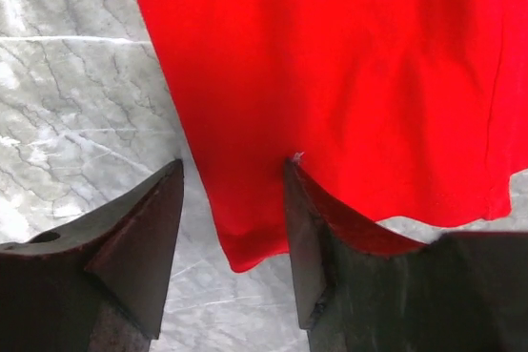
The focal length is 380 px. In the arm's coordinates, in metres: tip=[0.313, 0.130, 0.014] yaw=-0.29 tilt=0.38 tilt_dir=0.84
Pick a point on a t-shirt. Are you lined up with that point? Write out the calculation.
T-shirt: pixel (333, 38)
Going straight down, the gripper lands at: (231, 166)
Error right in the picture ≈ 0.037 m
Error up in the picture ≈ 0.050 m
Picture right, in the arm's axes = (cos(yaw), sin(yaw)) = (cos(-0.29), sin(-0.29)) = (0.958, -0.286)
Picture up, in the arm's axes = (-sin(yaw), cos(yaw)) = (0.286, 0.958)
Move = error right · picture right + error up · picture up = 0.037 · (0.958, -0.286) + 0.050 · (0.286, 0.958) = (0.050, 0.037) m
Target = tip + move = (0.313, 0.130) + (0.050, 0.037) = (0.363, 0.167) m
Distance to move = √(0.050² + 0.037²) = 0.062 m
Lined up (within 0.02 m)? 0.062 ≥ 0.02, so no
